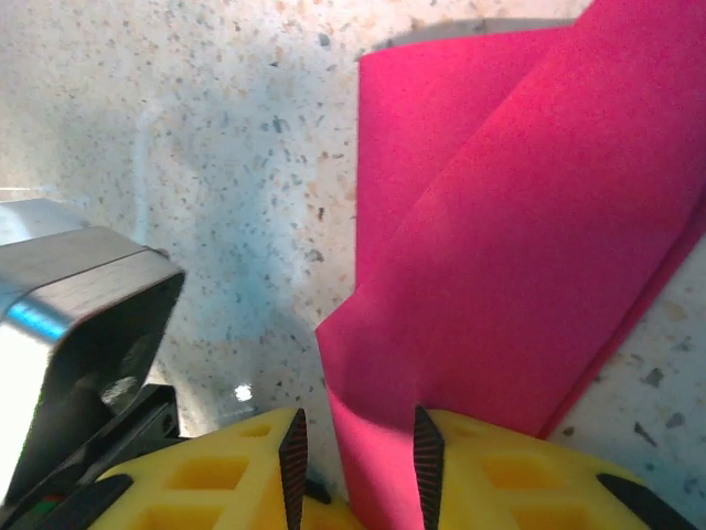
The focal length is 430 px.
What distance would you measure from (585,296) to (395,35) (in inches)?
2.55

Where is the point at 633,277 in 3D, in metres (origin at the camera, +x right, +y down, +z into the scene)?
(0.043, 0.001, 0.065)

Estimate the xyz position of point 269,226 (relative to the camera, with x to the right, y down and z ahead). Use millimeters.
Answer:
(-26, -13, 131)

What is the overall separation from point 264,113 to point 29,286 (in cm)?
7.7

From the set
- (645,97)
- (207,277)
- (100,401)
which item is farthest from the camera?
(207,277)

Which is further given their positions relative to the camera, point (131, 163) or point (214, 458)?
point (131, 163)

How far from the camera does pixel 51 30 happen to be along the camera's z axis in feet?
0.789

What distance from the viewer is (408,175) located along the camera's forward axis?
0.090m

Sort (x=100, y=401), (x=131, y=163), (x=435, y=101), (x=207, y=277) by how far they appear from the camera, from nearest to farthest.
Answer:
1. (x=435, y=101)
2. (x=100, y=401)
3. (x=207, y=277)
4. (x=131, y=163)

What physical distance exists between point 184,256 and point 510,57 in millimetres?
141

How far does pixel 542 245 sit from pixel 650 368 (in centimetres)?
2.6

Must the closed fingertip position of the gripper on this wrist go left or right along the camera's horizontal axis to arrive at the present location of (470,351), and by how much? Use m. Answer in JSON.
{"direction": "right", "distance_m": 0.021}

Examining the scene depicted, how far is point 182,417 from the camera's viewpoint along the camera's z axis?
19.9 cm

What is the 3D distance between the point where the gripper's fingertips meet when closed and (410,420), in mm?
11

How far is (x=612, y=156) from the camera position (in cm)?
6.3

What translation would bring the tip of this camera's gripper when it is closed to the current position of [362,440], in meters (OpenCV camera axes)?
(0.001, 0.007, 0.012)

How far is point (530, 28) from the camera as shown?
73 millimetres

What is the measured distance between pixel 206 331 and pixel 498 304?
0.126 m

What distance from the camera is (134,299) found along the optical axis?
8.8 centimetres

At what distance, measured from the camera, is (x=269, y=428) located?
0.080 metres

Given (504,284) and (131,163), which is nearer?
(504,284)

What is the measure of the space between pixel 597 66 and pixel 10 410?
114 mm

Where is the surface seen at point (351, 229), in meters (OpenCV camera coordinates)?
(-0.001, -0.010, 0.108)

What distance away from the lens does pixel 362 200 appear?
0.102 metres

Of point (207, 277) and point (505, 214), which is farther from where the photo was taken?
point (207, 277)

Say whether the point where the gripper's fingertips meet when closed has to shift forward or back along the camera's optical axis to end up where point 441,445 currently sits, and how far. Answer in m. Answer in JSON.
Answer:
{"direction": "back", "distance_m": 0.022}

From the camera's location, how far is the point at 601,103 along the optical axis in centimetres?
6.3
